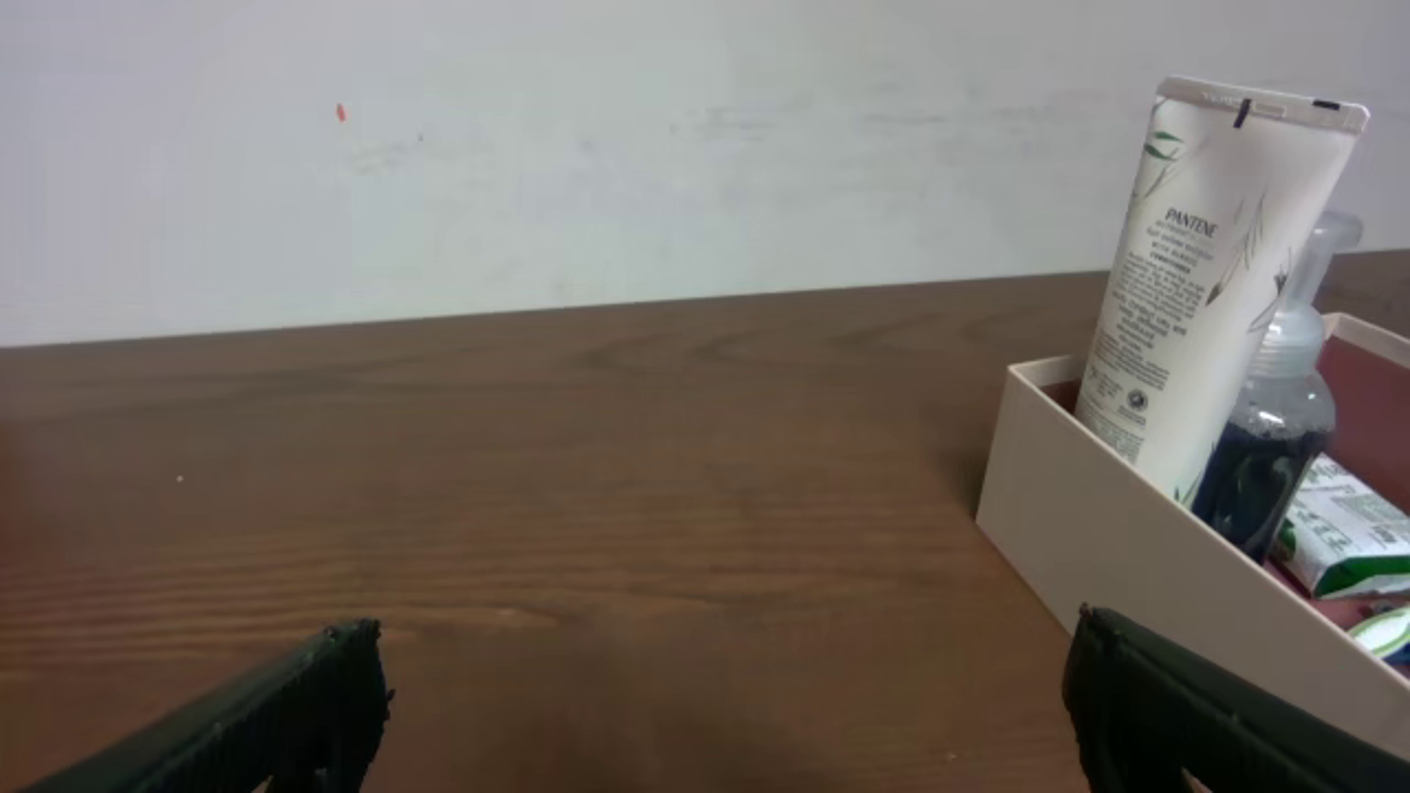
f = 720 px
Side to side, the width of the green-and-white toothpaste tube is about 5 cm.
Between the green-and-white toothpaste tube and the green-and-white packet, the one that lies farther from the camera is the green-and-white packet.
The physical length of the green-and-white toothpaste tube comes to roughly 12 cm.
